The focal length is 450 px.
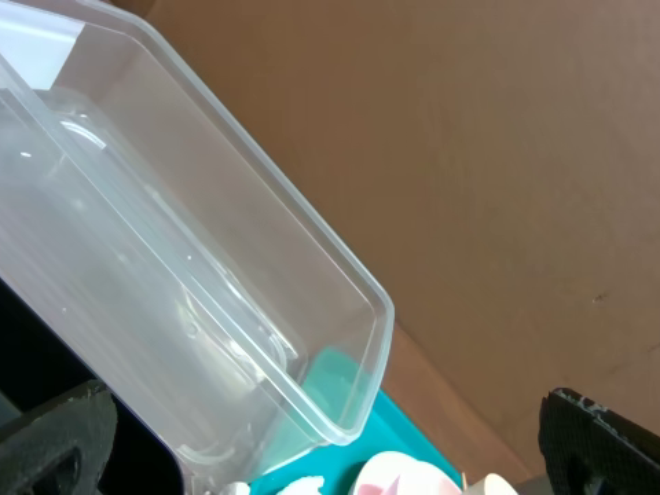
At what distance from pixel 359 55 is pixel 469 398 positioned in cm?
50.5

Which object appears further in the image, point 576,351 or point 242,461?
point 576,351

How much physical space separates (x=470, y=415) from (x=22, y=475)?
25.20 inches

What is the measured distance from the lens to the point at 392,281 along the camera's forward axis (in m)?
0.639

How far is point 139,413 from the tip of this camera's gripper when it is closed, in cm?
19.8

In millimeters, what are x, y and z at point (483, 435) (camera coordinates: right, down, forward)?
(212, 260, 614)

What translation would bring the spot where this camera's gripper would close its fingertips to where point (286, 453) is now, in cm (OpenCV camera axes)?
(-2.2, 7.5, 14.0)

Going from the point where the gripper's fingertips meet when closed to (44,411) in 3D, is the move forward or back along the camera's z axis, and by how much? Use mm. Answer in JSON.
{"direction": "back", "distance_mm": 20}

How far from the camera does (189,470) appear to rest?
0.826 ft

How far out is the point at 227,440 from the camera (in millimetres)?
287

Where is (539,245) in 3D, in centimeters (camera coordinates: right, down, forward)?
(27.0, -0.3, 57.2)

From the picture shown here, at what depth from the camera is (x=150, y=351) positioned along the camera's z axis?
0.890ft

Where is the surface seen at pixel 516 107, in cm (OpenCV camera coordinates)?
(22.5, -16.9, 53.8)

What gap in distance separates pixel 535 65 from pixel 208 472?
534mm

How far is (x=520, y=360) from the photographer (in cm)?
62.1

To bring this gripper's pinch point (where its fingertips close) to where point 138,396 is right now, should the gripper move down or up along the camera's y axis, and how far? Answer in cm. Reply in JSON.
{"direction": "down", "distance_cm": 5.3}

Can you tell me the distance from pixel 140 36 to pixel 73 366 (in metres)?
0.268

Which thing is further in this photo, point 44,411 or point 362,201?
point 362,201

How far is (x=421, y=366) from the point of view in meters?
0.607

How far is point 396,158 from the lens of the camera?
23.38 inches

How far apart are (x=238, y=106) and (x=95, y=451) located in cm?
60.2

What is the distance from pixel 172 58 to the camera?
0.357 metres

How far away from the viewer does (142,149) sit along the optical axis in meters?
0.395

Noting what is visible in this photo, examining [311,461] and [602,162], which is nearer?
[311,461]

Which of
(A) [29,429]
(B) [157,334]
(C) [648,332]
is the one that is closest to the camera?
(A) [29,429]

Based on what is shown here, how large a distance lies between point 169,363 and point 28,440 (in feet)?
0.700

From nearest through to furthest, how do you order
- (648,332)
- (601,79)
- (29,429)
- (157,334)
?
1. (29,429)
2. (157,334)
3. (601,79)
4. (648,332)
